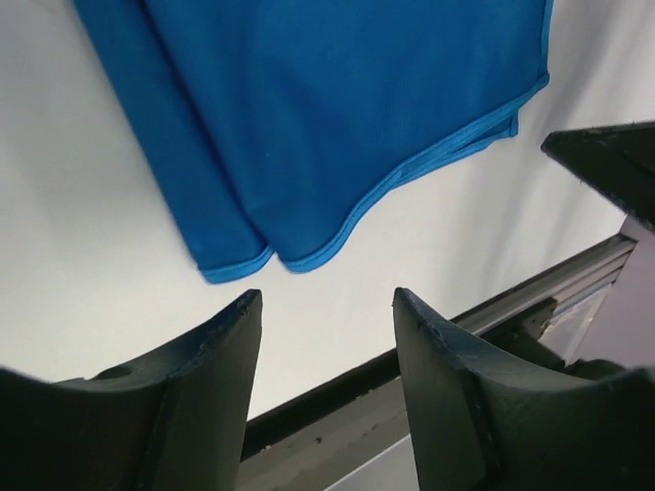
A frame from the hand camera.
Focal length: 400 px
Comparing how far the spot at (x=36, y=82) and the spot at (x=523, y=198) are from the camera, the nearer is the spot at (x=36, y=82).
The spot at (x=481, y=148) has a depth from the camera of 27.5 centimeters.
The distance between the camera and the spot at (x=269, y=249) comes out to 21.5 centimeters.
From the look of it, the spot at (x=362, y=57) is 19.2 centimeters from the camera.
The spot at (x=523, y=198) lies at a distance from the spot at (x=362, y=57) of about 22.6 centimeters.
The spot at (x=379, y=330) is at a depth of 32.4 centimeters.
